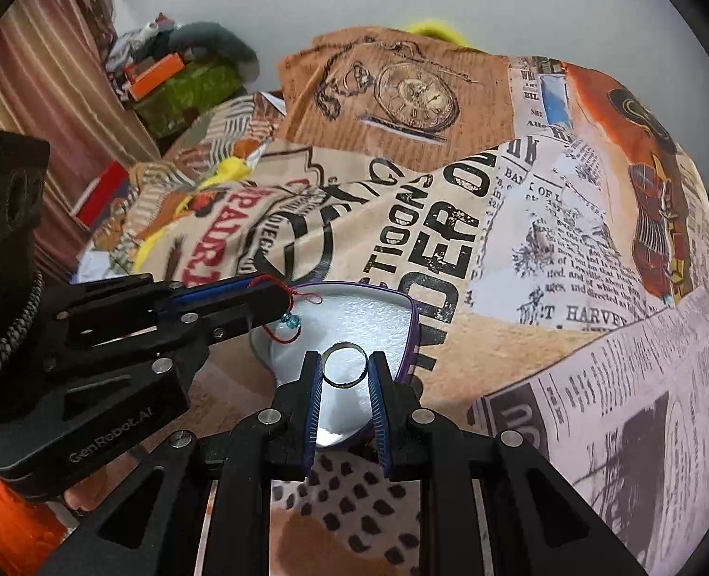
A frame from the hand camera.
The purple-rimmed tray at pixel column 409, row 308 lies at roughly 15.6 centimetres from the camera.
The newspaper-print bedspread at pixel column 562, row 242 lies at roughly 17.3 centimetres from the camera.
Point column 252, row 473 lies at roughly 5.4 centimetres from the camera.
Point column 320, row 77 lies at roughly 34.4 centimetres from the camera.
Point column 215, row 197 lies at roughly 27.1 centimetres from the camera.
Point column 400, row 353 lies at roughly 14.8 centimetres from the camera.
